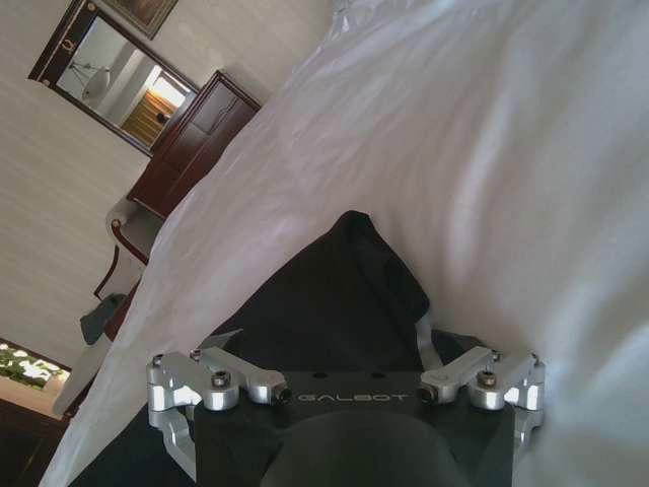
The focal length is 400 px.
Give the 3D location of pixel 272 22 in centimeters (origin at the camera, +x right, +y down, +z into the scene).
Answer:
(-36.6, -171.7, 302.7)

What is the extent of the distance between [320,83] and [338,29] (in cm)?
44.7

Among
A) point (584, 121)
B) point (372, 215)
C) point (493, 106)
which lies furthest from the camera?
point (372, 215)

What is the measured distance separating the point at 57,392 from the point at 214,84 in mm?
4238

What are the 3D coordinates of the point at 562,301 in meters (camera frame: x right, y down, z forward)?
(0.086, 0.019, 0.141)

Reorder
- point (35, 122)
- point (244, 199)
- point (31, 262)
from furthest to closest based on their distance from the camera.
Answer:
point (31, 262)
point (35, 122)
point (244, 199)

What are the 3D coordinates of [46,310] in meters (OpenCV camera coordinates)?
(-2.549, 0.592, 3.680)

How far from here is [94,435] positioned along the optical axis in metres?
0.507

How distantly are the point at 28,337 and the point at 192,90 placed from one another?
281.0cm

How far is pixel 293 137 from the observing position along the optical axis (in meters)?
0.633

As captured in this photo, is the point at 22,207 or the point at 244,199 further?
the point at 22,207

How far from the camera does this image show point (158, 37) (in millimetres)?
2942

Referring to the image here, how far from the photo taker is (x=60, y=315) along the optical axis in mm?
3721

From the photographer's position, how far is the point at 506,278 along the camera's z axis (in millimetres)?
165

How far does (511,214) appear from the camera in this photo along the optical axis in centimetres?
17.8

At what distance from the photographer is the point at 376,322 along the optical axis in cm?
20.8

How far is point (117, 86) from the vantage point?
9.864 feet

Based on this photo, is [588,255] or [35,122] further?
[35,122]

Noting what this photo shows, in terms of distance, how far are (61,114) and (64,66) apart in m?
0.361

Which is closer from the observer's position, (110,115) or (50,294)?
(110,115)

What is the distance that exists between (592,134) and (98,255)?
3.985 metres

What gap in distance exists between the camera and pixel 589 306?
0.434ft

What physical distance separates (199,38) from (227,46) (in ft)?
0.698
